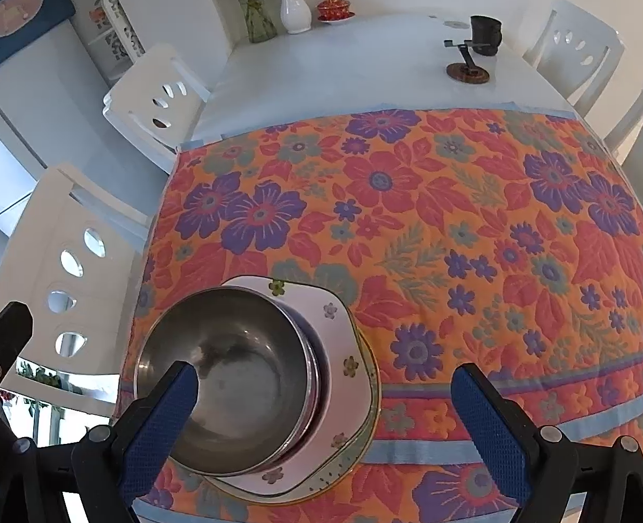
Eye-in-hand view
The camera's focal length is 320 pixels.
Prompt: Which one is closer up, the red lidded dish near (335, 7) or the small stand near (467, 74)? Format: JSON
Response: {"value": "small stand"}

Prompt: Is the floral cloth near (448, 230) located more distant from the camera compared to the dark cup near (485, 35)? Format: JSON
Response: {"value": false}

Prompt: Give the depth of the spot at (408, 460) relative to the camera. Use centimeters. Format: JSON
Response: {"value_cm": 22.5}

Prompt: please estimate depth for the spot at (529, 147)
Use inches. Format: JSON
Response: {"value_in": 15.0}

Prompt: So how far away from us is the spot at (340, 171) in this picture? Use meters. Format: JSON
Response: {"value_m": 0.413}

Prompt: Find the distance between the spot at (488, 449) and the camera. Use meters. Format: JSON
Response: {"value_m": 0.074}

